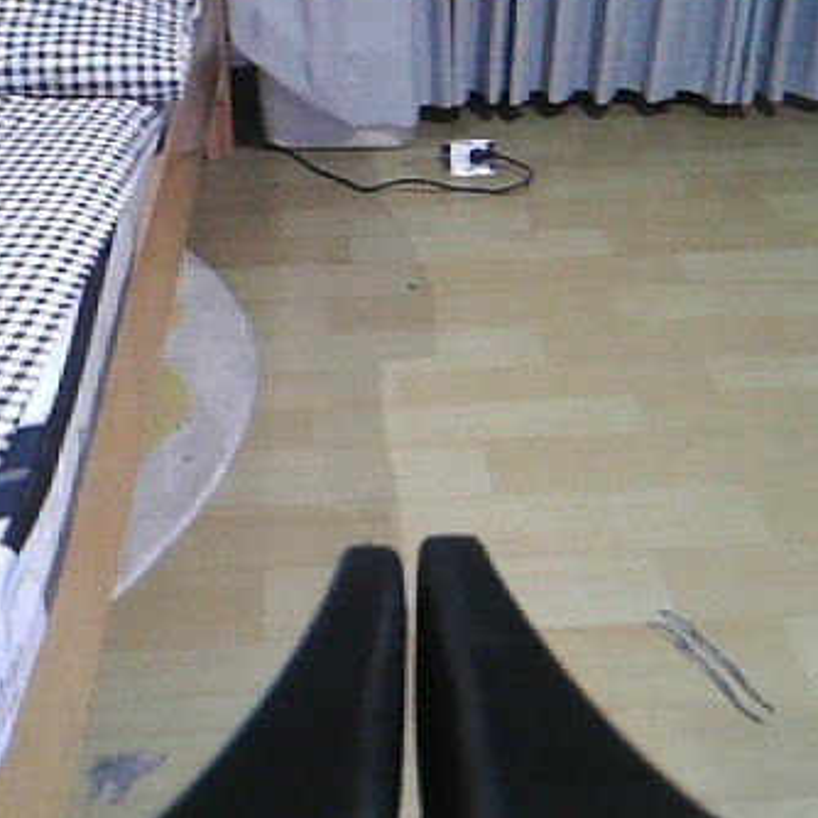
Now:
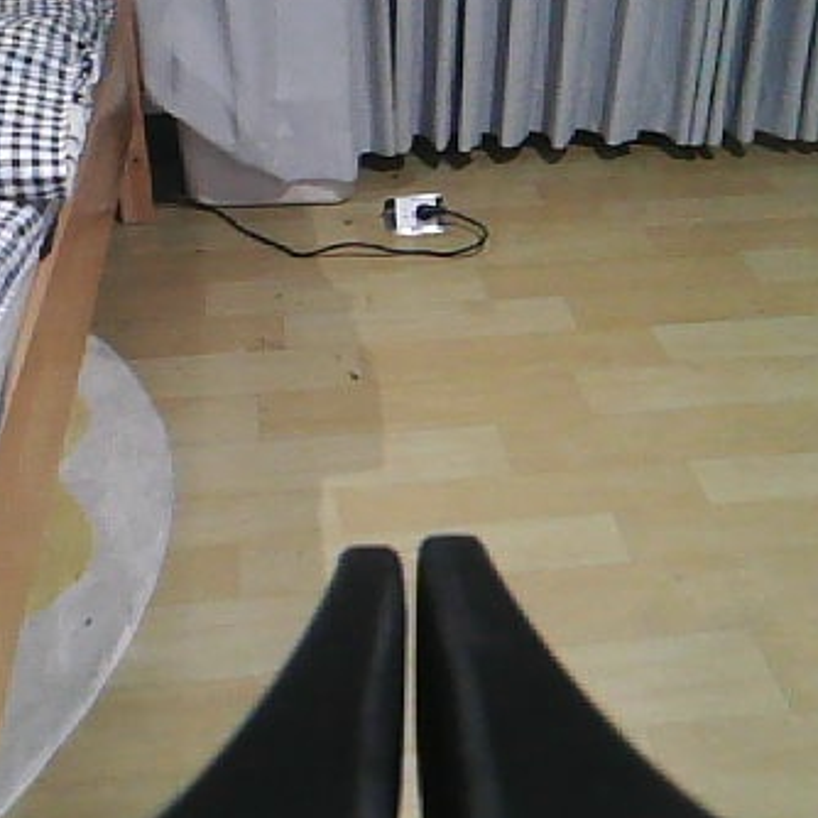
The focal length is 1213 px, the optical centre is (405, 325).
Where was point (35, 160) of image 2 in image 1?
[156, 66]
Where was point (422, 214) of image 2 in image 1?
[475, 157]
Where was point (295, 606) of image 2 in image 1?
[359, 455]
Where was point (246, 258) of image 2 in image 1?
[316, 191]
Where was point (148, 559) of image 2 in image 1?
[235, 418]
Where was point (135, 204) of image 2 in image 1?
[219, 143]
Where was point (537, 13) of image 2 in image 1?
out of view
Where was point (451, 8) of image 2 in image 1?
out of view
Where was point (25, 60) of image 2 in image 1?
out of view
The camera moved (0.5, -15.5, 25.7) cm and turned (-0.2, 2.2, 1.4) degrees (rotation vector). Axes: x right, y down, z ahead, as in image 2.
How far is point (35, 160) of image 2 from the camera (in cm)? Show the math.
In image 1: (156, 66)
Lens distortion: small
With the camera's turn undone = (156, 66) rotated by (0.2, -2.2, -1.4) degrees = (100, 66)
Shift in y = 66 - 160 = -94 px
Pixels from centre = 66 - 325 = -259 px
Depth = (focal length × move down - pixels from centre × move ahead) / shift = (1213 × (-15.5) - (-259) × 25.7) / (-94) = (-18801.5 - (-6656.3)) / (-94) = -12145.2 / (-94) = 129.2 cm
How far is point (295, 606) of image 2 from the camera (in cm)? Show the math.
In image 1: (359, 455)
Lens distortion: small
With the camera's turn undone = (359, 455) rotated by (0.2, -2.2, -1.4) degrees = (315, 453)
Shift in y = 453 - 606 = -153 px
Pixels from centre = 453 - 325 = 128 px
Depth = (focal length × move down - pixels from centre × move ahead) / shift = (1213 × (-15.5) - 128 × 25.7) / (-153) = (-18801.5 - 3289.6) / (-153) = -22091.1 / (-153) = 144.4 cm
